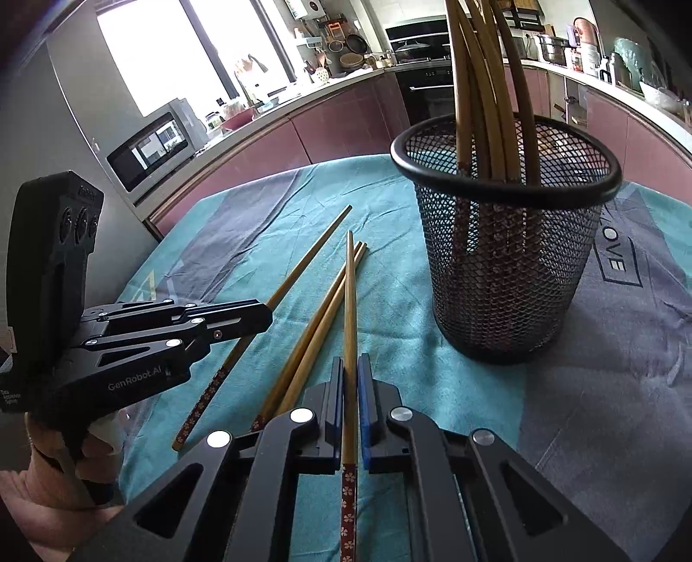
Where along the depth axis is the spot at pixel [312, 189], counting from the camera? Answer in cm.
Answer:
29.6
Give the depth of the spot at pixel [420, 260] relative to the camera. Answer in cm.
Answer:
17.3
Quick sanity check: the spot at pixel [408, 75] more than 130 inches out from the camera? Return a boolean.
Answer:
false
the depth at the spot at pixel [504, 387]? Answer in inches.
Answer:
4.1
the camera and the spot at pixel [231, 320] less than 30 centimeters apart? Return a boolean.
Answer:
true
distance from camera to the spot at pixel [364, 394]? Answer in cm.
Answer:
8.9
